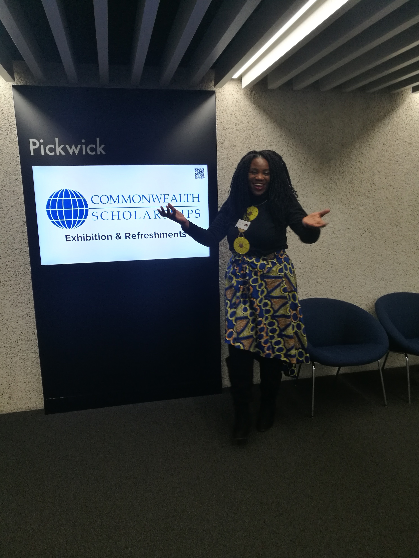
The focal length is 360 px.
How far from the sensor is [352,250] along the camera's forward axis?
3451mm

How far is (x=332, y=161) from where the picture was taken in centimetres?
327

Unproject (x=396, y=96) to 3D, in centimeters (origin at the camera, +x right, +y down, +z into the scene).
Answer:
(174, -170, 335)

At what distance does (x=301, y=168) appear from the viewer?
10.6 feet

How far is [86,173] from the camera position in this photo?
276 cm

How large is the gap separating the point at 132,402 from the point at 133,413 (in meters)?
0.17

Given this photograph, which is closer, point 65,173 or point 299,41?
point 299,41

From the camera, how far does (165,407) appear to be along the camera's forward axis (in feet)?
9.77

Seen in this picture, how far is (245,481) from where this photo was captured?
6.89ft

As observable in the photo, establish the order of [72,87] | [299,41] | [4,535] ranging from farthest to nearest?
[72,87] > [299,41] > [4,535]

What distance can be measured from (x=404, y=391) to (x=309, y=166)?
2.18 meters

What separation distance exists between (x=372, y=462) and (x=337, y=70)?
288 cm

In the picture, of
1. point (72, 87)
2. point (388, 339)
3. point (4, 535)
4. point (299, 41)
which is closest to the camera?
point (4, 535)

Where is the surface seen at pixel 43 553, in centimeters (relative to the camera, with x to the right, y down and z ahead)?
(-77, 128, 167)

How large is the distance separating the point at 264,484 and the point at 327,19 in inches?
105

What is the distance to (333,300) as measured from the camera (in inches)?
127

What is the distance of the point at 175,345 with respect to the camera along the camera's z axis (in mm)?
3084

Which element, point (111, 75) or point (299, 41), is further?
point (111, 75)

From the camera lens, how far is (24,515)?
6.24 feet

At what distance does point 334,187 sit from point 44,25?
256 centimetres

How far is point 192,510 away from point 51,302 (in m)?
1.83

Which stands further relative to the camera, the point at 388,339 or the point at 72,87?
the point at 388,339

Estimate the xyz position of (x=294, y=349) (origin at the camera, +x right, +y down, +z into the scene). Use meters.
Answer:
(0.58, 0.48, 2.42)
